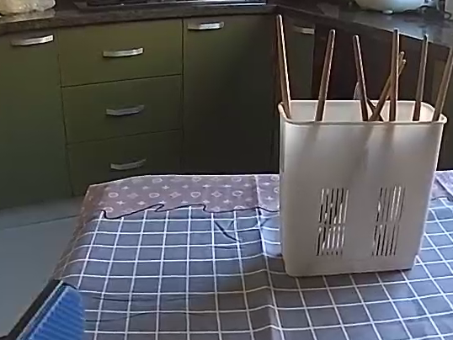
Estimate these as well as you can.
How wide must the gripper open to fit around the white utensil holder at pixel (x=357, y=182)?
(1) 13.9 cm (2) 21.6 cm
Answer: (1) 13.9 cm
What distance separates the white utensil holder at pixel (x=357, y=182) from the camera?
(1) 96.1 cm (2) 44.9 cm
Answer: (2) 44.9 cm
